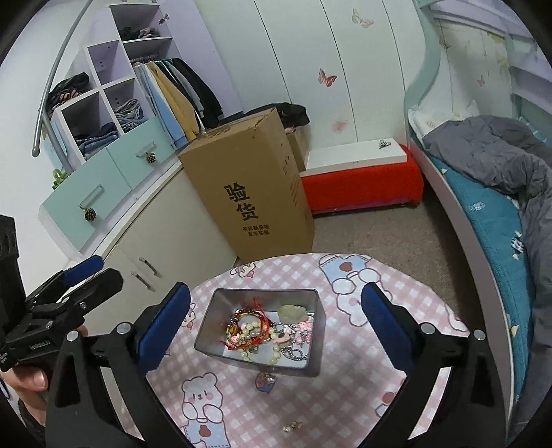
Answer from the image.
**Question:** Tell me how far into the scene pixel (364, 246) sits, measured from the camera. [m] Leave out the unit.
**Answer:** 1.187

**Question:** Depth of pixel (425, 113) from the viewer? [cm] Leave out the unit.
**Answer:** 99.5

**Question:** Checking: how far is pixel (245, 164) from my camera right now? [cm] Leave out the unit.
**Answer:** 86.2

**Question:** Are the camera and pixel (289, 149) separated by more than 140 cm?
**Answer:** No

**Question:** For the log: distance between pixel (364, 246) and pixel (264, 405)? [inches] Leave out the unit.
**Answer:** 44.7

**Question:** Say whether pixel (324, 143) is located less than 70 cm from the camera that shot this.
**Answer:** No

